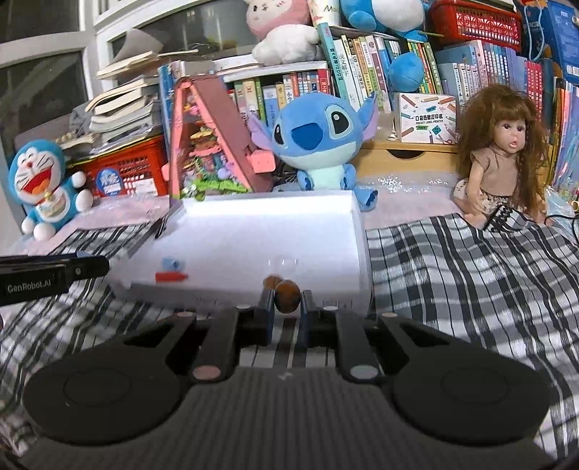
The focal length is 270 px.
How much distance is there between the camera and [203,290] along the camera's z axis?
0.243 m

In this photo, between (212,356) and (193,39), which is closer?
(212,356)

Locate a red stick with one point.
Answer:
(172, 277)

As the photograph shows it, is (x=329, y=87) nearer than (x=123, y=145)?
Yes

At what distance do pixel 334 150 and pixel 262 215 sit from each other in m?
0.147

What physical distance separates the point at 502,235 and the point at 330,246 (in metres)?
0.258

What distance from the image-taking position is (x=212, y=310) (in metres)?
0.252

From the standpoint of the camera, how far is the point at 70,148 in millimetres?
502

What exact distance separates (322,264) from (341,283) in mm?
38

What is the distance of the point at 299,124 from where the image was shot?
0.361 m

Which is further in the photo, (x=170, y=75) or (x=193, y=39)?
(x=193, y=39)

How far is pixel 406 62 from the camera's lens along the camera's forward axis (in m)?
0.378

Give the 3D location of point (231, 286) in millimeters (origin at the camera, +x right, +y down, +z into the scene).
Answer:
(-62, 62, 290)

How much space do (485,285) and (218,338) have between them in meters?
0.291

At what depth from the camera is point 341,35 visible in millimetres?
416

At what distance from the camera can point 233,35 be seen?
0.633 metres

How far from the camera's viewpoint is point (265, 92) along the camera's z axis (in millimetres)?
494

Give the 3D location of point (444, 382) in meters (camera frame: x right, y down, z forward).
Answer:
(0.036, 0.035, 0.046)
